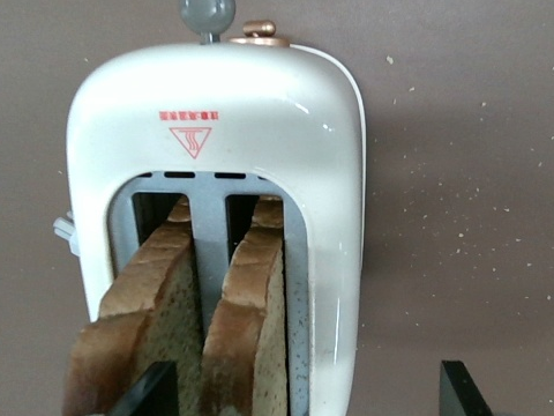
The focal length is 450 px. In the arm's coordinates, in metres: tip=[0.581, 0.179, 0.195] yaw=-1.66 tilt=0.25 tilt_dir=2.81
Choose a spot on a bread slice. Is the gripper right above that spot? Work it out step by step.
Bread slice: at (244, 401)
Spot straight below the gripper: (320, 310)
Gap right in the image: about -0.018 m
Gap up in the image: about 0.008 m (as if seen from straight overhead; perspective puts the point's pixel below the landing spot)
Image right, in the arm's axes = (cos(yaw), sin(yaw)) = (cos(-1.66), sin(-1.66)) = (-0.089, -0.996)
Image up, in the arm's axes = (-sin(yaw), cos(yaw)) = (0.996, -0.089)
Move = gap right * image right + gap up * image up = -0.018 * (-0.089, -0.996) + 0.008 * (0.996, -0.089) = (0.010, 0.017) m
Target = tip + move = (0.581, 0.179) + (0.010, 0.017) = (0.591, 0.196) m
Distance to move = sqrt(0.010^2 + 0.017^2) = 0.01972 m
Lined up (within 0.02 m)? 0.01972 < 0.02, so yes
